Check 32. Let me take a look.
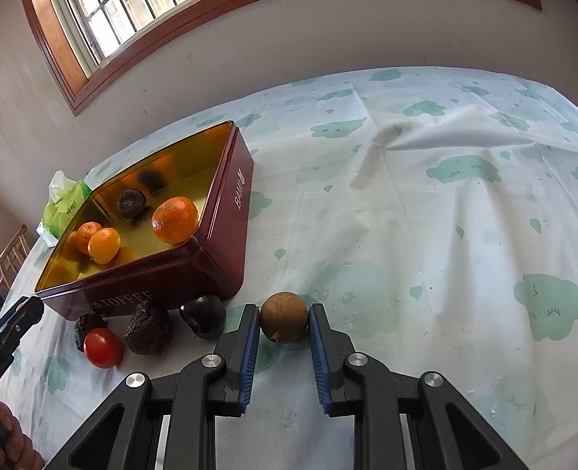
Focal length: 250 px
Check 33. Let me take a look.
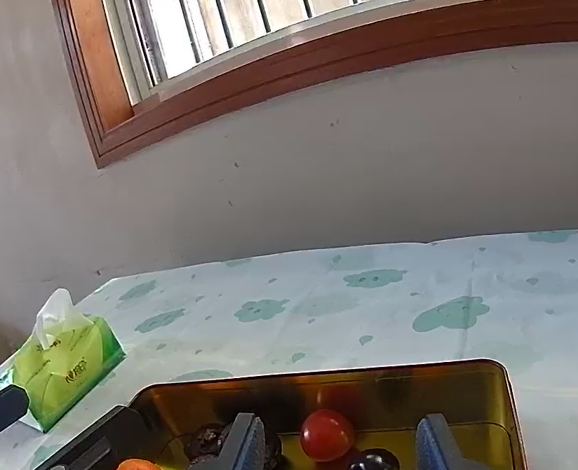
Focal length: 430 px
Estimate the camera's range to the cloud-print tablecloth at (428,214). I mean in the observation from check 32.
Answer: About 14.9 centimetres
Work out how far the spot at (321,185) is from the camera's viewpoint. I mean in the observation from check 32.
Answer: About 20.2 centimetres
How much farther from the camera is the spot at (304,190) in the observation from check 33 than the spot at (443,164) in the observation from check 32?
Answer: 51.9 centimetres
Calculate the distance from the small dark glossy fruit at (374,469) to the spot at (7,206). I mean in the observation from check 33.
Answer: About 144.5 centimetres
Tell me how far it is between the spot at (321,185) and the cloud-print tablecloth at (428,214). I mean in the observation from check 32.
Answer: About 8.9 centimetres
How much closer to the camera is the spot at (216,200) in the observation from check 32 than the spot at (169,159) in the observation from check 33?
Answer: 66.2 centimetres
